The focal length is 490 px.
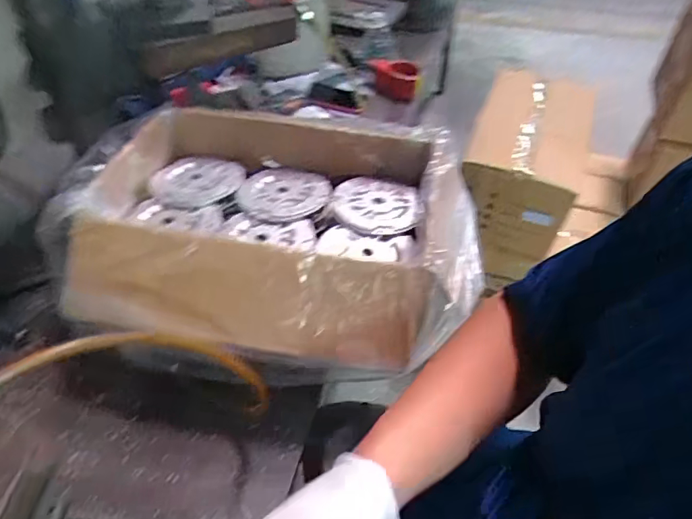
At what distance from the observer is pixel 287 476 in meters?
0.628

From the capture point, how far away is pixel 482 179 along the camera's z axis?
1026 mm

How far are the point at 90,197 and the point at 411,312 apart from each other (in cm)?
41.9

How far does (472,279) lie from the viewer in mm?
671

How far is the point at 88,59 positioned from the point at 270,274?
21.65 inches

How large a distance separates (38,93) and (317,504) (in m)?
0.846

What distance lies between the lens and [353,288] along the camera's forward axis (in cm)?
55.4

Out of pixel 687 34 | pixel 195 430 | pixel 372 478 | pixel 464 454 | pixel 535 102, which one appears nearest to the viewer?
pixel 372 478

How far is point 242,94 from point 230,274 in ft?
2.148

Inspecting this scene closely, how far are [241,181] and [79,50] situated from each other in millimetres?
356

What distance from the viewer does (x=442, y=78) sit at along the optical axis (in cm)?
224.3

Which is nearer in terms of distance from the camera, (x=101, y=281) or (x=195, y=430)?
(x=101, y=281)

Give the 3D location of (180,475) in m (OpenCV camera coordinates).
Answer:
(-0.207, 0.271, 0.619)

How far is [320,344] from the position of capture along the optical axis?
1.833 feet

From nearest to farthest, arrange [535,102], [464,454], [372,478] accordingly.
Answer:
[372,478]
[464,454]
[535,102]

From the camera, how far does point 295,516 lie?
29.4 cm

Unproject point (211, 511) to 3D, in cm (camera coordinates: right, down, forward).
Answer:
(-16.2, 30.4, 59.4)

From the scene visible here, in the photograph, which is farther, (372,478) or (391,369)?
(391,369)

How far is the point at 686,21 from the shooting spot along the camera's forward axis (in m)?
0.949

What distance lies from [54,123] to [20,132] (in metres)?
0.056

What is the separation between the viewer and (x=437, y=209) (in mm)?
629

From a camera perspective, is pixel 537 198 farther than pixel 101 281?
Yes

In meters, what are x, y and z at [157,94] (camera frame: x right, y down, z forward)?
(-0.323, -0.284, 0.855)
